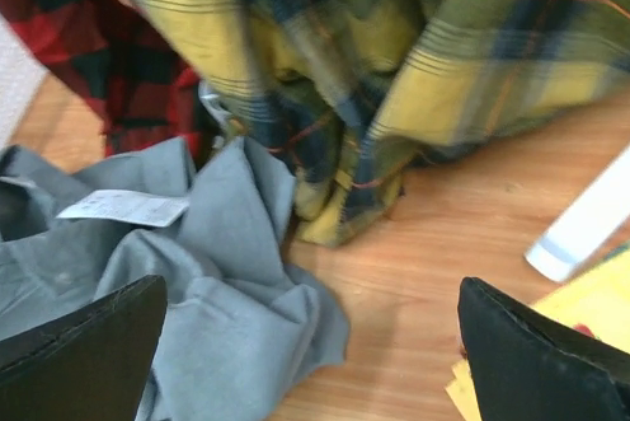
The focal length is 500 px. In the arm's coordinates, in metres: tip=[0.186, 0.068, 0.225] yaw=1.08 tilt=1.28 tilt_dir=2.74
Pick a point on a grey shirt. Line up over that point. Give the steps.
Grey shirt: at (254, 323)
Going straight down, the gripper lands at: (413, 369)
Offset right in the image ≈ -0.073 m
Offset up in the image ≈ 0.016 m
Image right, in the arm's axes = (cos(yaw), sin(yaw)) = (cos(1.08), sin(1.08)) = (0.471, 0.882)
Image up, in the arm's axes = (-sin(yaw), cos(yaw)) = (-0.882, 0.471)
Move = offset right × image right + offset up × image up = -0.073 × (0.471, 0.882) + 0.016 × (-0.882, 0.471) = (-0.048, -0.057) m
Goal = tip + move = (0.186, 0.068) + (-0.048, -0.057) = (0.138, 0.011) m
Length of the move = √((-0.048)² + (-0.057)²) = 0.075 m
Lined up before the move (within 0.02 m)? 0.075 ≥ 0.02, so no
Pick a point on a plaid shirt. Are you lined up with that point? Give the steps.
Plaid shirt: at (88, 37)
Going straight down, the gripper lands at: (413, 369)
Offset right in the image ≈ -0.209 m
Offset up in the image ≈ 0.231 m
Image right, in the arm's axes = (cos(yaw), sin(yaw)) = (cos(1.08), sin(1.08)) = (0.471, 0.882)
Image up, in the arm's axes = (-sin(yaw), cos(yaw)) = (-0.882, 0.471)
Move = offset right × image right + offset up × image up = -0.209 × (0.471, 0.882) + 0.231 × (-0.882, 0.471) = (-0.302, -0.076) m
Goal = tip + move = (0.186, 0.068) + (-0.302, -0.076) = (-0.116, -0.008) m
Length of the move = √((-0.302)² + (-0.076)²) = 0.311 m
Lined up (within 0.02 m)? 0.311 ≥ 0.02, so no
